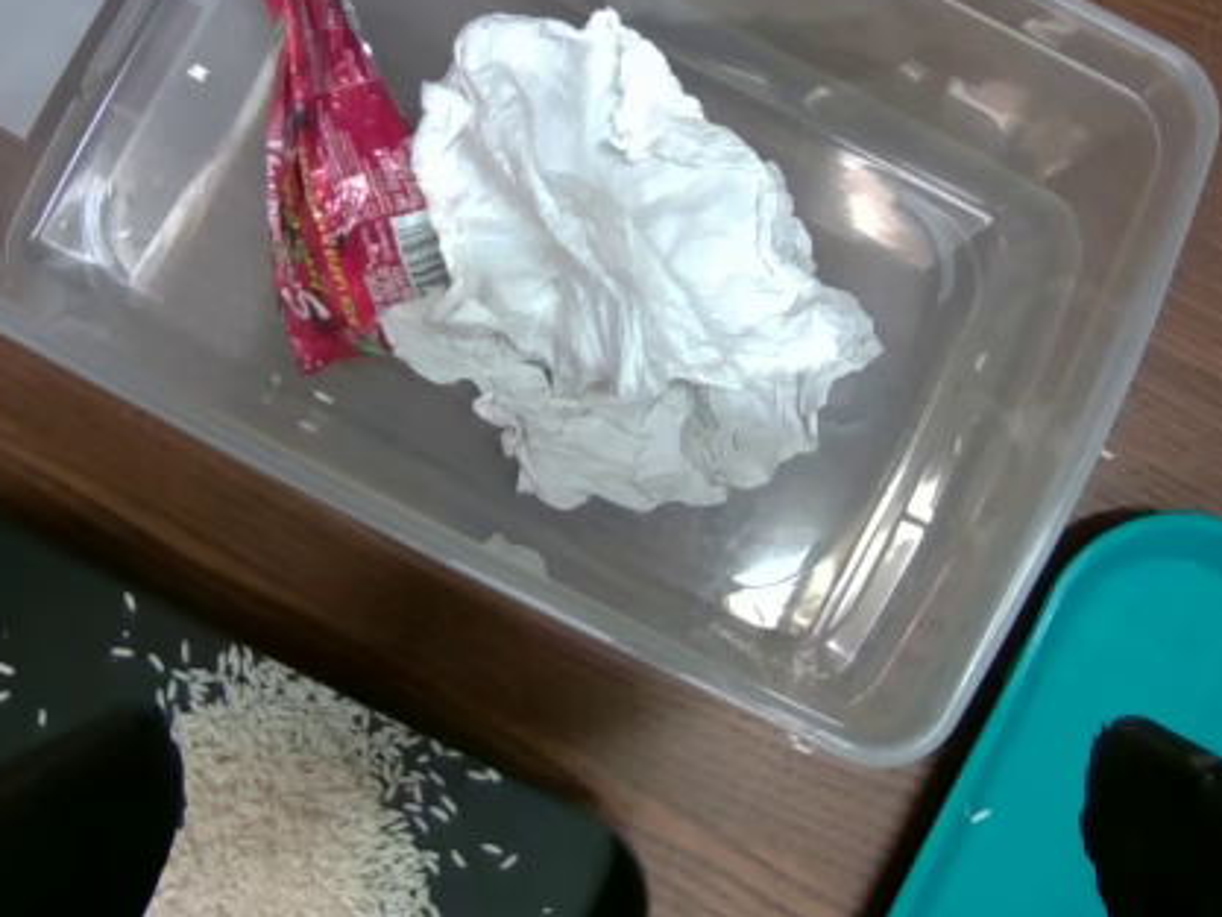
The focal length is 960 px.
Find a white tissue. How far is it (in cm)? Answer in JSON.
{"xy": [649, 338], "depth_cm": 28.7}
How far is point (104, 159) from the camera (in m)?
0.322
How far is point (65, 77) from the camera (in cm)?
31.1
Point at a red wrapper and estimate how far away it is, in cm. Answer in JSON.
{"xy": [350, 227], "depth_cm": 29.7}
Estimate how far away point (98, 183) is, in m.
0.322
